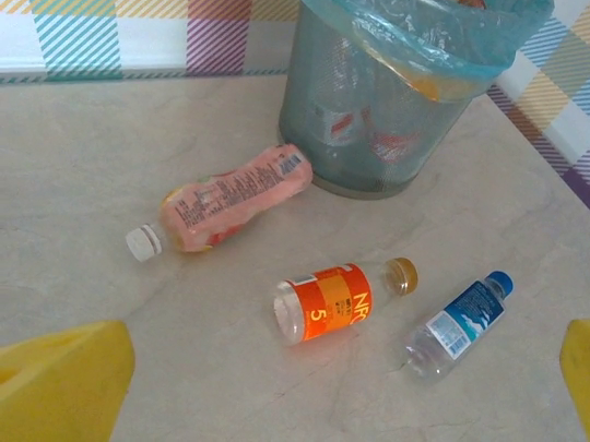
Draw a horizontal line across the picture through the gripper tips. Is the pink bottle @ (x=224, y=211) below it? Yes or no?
no

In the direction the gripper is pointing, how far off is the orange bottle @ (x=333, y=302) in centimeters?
23.6 centimetres

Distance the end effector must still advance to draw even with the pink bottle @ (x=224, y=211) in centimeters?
30.0 centimetres

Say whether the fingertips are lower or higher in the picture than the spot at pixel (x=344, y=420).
higher

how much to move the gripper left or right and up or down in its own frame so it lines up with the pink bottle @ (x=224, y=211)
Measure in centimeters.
left 11.7 centimetres, then down 14.0 centimetres

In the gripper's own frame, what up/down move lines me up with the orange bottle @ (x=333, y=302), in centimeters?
down 19.9 centimetres

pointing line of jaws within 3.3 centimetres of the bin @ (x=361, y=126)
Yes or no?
no

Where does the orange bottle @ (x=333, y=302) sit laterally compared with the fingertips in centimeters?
left 0.9 centimetres

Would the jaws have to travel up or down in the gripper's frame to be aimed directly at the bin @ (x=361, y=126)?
down

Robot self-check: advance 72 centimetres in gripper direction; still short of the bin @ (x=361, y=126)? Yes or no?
no

